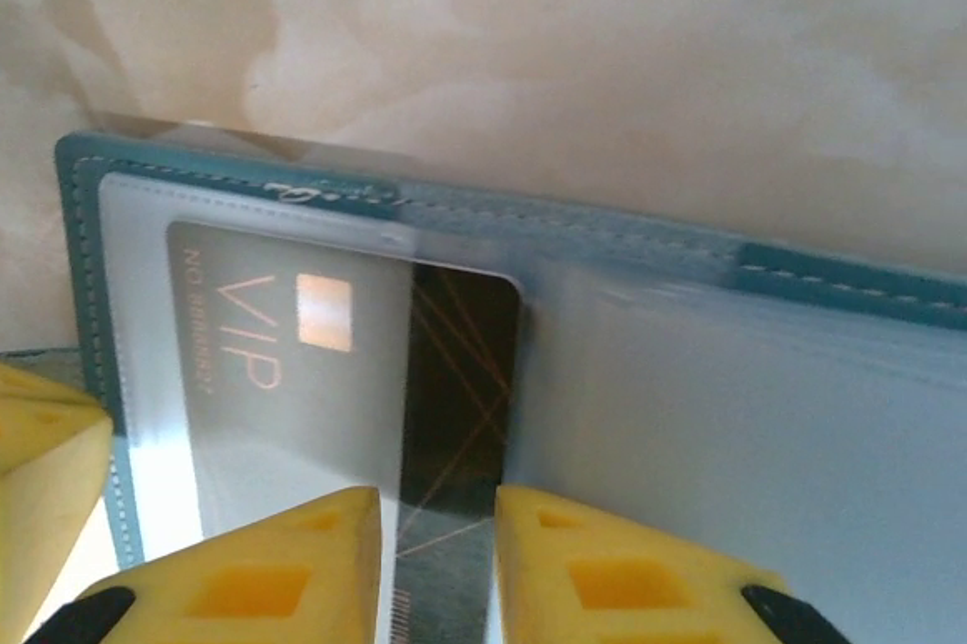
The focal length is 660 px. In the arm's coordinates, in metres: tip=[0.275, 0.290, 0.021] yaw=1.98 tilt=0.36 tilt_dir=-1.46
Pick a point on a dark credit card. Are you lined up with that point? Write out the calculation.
Dark credit card: at (460, 363)
Going straight down, the gripper lands at: (446, 503)
Offset right in the image ≈ 0.002 m
Offset up in the image ≈ 0.023 m
Image right, in the arm's axes = (cos(yaw), sin(yaw)) = (cos(1.98), sin(1.98)) = (-0.398, 0.917)
Image up, in the arm's axes = (-sin(yaw), cos(yaw)) = (-0.917, -0.398)
Move = offset right · image right + offset up · image up = 0.002 · (-0.398, 0.917) + 0.023 · (-0.917, -0.398) = (-0.022, -0.007) m
Goal = tip + move = (0.275, 0.290) + (-0.022, -0.007) = (0.253, 0.283) m
Distance to move = √((-0.022)² + (-0.007)²) = 0.023 m
Lined up (within 0.02 m)? 0.023 ≥ 0.02, so no
